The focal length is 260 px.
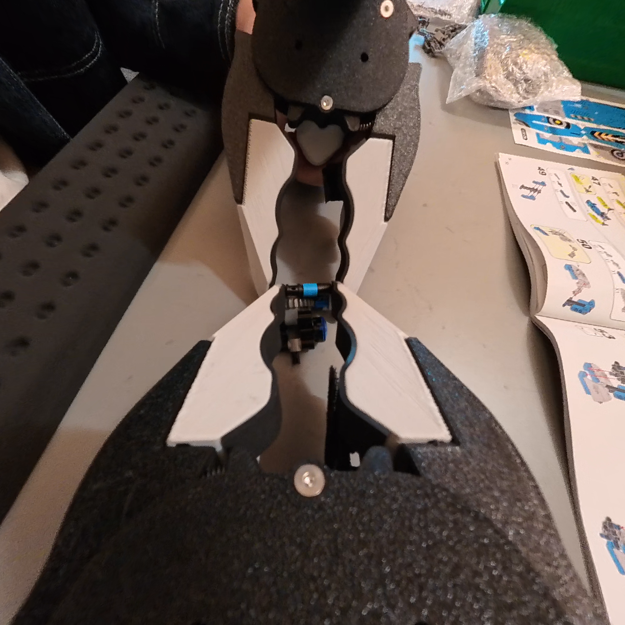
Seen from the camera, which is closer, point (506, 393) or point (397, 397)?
point (397, 397)

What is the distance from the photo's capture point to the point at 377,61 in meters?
0.122

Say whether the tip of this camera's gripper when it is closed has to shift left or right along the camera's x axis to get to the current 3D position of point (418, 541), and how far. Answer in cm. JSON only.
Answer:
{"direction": "right", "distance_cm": 1.8}

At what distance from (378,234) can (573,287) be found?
6.02 inches

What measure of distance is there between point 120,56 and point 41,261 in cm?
22.0

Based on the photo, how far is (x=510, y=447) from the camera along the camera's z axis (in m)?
0.061

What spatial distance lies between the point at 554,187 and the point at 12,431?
433 mm

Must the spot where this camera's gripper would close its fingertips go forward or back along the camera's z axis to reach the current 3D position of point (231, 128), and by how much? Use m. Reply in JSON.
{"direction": "back", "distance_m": 0.022}

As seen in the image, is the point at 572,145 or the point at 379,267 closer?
the point at 379,267

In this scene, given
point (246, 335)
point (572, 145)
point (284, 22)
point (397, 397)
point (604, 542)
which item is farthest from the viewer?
point (572, 145)

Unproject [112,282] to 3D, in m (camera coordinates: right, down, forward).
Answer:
(-0.124, -0.019, 0.162)

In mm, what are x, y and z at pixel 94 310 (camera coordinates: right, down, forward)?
(-128, -1, 154)

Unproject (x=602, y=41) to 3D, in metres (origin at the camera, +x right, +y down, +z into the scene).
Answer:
(0.344, -0.322, 0.311)

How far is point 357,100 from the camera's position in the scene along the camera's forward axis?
126 millimetres

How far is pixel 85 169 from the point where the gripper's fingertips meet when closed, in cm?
18.9

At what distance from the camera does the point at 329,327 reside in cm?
17.7

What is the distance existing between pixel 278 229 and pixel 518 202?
0.229 meters

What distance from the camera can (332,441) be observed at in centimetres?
14.8

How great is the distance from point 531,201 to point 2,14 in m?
0.431

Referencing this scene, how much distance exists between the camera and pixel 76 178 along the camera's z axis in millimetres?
184

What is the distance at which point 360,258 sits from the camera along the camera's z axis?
153mm

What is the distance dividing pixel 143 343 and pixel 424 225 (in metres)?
0.229

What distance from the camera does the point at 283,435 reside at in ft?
0.487

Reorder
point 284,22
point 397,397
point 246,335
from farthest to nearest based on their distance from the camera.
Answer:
point 284,22
point 246,335
point 397,397

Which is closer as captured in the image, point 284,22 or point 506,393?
point 284,22

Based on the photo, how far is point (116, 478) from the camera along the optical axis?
0.182 feet

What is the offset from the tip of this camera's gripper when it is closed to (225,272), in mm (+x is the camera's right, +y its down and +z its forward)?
(-62, -14, 36)
